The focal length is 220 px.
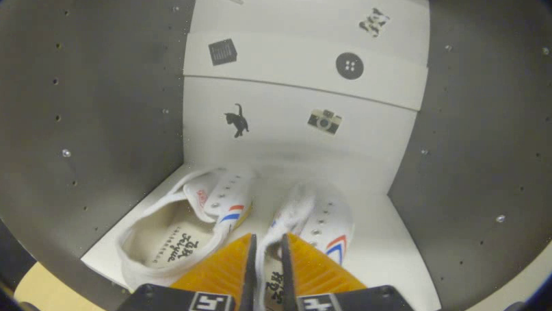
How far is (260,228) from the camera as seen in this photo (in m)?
0.225

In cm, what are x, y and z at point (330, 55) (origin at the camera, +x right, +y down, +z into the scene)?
(7.3, -14.9, 25.4)

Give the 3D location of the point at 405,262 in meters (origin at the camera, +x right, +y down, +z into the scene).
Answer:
(0.149, 0.141, 0.190)

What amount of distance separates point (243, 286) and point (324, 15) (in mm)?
330

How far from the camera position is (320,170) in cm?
32.1

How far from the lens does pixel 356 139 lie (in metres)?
0.298

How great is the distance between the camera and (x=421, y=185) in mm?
244

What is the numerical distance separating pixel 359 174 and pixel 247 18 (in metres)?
0.307

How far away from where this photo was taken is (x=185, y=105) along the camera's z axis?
11.72 inches

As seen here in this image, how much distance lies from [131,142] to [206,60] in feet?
0.533

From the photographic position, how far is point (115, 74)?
6.15 inches

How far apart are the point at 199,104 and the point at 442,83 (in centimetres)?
33.7

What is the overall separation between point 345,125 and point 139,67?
0.271 meters

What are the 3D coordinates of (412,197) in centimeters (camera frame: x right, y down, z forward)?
(19.0, 6.9, 26.0)

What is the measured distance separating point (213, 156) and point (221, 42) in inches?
7.56

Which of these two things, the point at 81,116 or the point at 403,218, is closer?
the point at 81,116

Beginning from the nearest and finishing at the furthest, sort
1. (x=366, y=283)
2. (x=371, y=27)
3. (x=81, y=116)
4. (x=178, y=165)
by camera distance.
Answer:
(x=81, y=116) → (x=366, y=283) → (x=371, y=27) → (x=178, y=165)

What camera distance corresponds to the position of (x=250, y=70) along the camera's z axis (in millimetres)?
271

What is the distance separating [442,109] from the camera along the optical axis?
0.690 ft

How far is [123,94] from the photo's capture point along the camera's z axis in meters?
0.175

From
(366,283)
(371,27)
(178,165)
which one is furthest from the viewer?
(178,165)

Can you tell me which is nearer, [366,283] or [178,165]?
[366,283]

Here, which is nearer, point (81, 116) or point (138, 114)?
point (81, 116)
